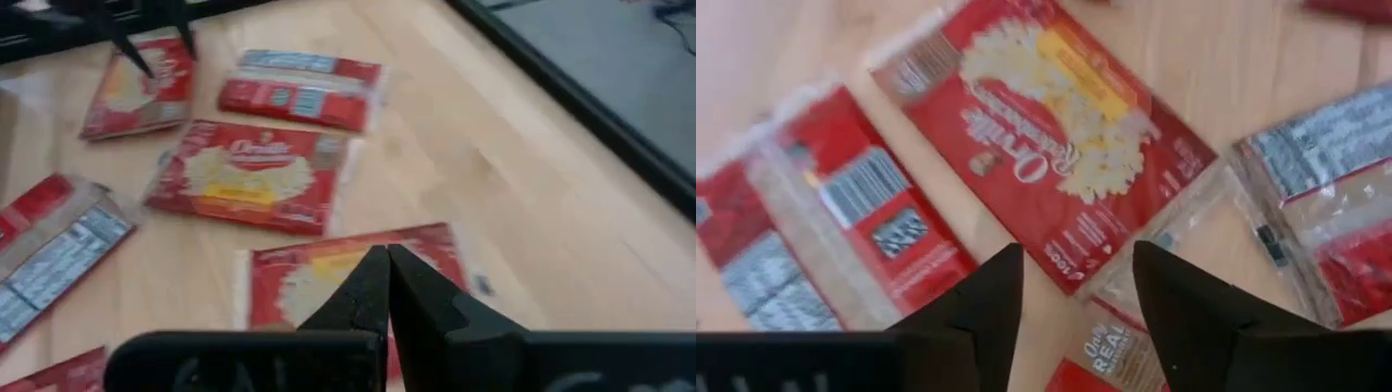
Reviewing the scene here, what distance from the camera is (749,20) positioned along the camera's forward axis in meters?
0.206

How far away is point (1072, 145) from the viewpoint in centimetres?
19.4

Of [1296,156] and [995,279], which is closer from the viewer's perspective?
[995,279]

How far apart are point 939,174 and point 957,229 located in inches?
1.24

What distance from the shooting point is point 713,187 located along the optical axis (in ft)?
0.593

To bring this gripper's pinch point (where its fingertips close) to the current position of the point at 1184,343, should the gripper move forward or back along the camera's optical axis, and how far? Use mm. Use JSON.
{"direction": "back", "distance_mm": 34}

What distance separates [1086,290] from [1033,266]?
0.097 ft

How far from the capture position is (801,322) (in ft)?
0.544

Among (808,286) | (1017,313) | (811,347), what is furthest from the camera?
(808,286)

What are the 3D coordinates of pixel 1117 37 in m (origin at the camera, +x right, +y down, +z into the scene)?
(0.042, -0.095, 0.206)

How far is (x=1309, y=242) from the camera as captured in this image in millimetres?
173

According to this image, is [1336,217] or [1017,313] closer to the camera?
[1017,313]

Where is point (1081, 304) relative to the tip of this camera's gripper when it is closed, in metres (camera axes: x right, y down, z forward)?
(0.008, 0.034, 0.069)

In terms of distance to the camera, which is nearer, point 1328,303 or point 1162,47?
point 1328,303

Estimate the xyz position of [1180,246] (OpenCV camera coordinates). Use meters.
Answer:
(0.071, 0.025, 0.185)

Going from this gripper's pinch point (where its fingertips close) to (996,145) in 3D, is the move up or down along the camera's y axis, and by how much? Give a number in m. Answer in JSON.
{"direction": "up", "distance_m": 0.048}

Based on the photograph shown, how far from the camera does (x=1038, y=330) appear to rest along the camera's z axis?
17.7 cm

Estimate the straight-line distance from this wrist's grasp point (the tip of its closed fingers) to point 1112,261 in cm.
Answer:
7.9

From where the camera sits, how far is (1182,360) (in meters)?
0.077

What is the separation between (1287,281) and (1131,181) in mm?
94

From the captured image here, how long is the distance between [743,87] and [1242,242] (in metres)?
0.291

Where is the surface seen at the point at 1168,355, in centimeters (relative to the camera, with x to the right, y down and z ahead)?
(2.9, 3.8, 8.5)

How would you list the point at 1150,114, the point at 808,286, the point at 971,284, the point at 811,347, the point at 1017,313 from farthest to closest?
the point at 1150,114
the point at 808,286
the point at 1017,313
the point at 971,284
the point at 811,347

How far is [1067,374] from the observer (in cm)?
16.2

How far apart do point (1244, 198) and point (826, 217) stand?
216mm

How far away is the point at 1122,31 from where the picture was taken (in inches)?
8.14

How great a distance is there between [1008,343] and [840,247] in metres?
0.128
